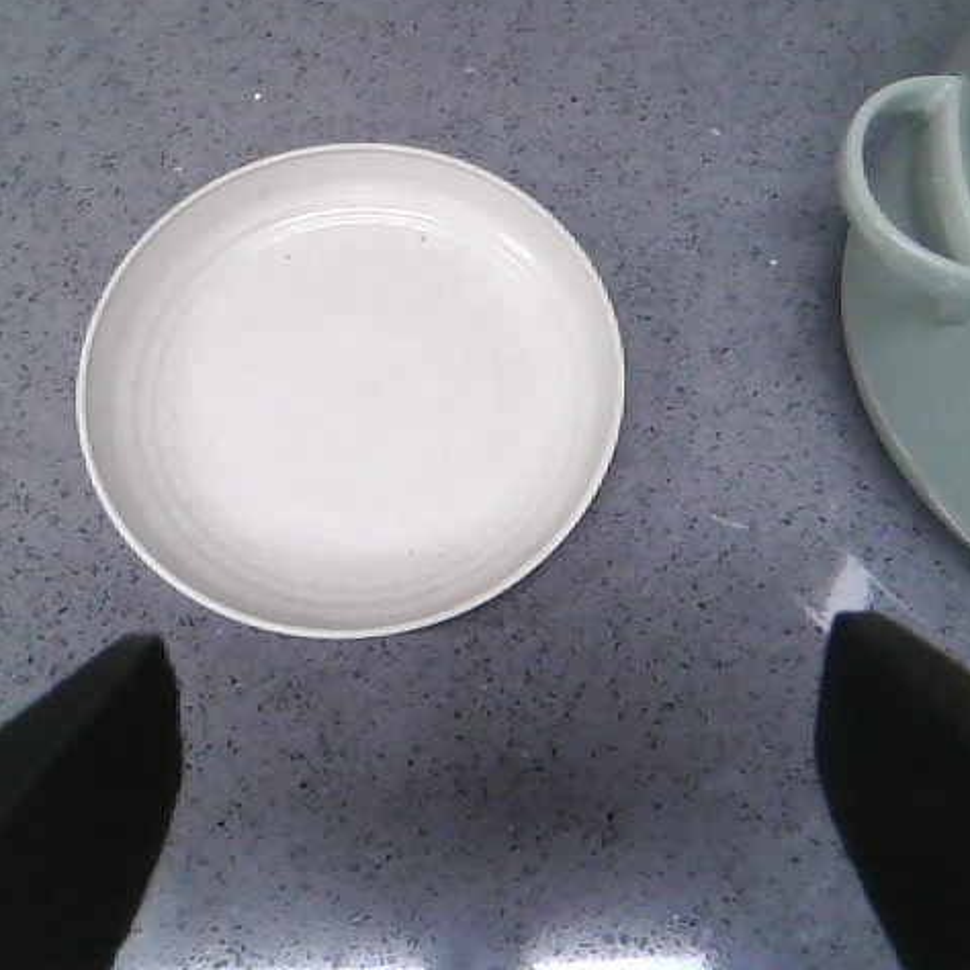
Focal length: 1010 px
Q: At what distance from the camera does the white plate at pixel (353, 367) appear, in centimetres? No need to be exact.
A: 39
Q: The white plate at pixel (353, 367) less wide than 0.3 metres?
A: Yes
